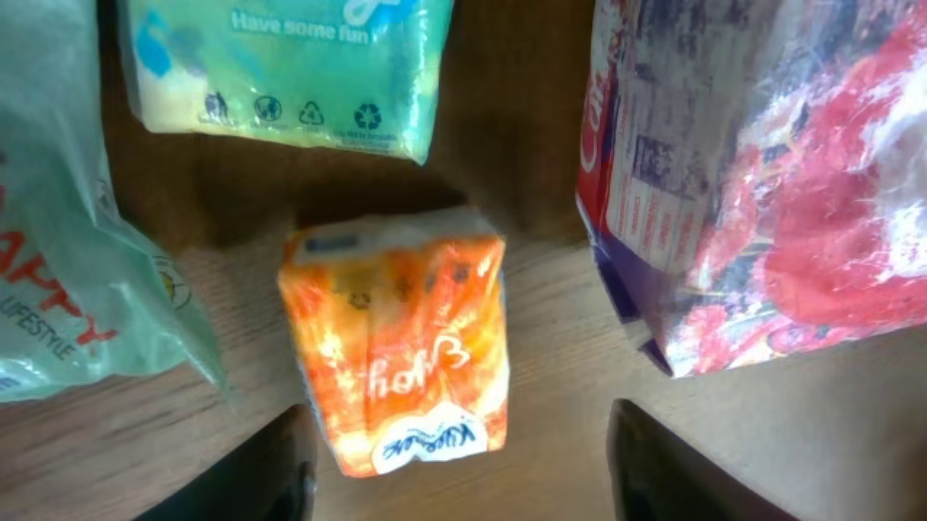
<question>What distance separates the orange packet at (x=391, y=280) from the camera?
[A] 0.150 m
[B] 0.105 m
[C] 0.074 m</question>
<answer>B</answer>
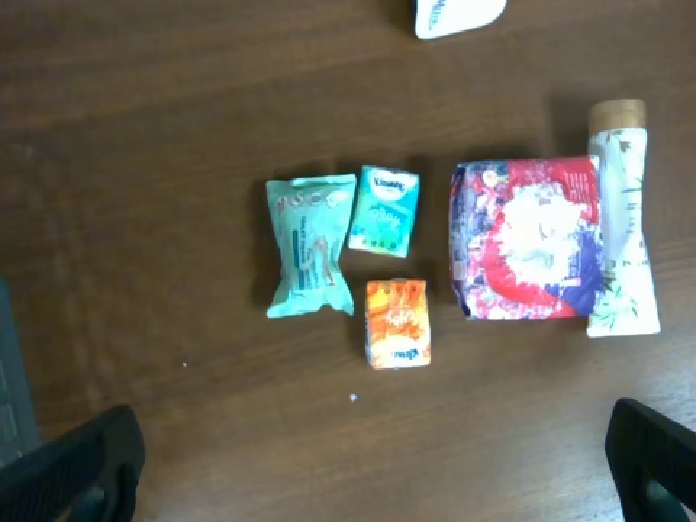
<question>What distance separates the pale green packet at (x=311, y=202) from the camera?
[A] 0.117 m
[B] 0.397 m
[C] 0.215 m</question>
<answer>B</answer>
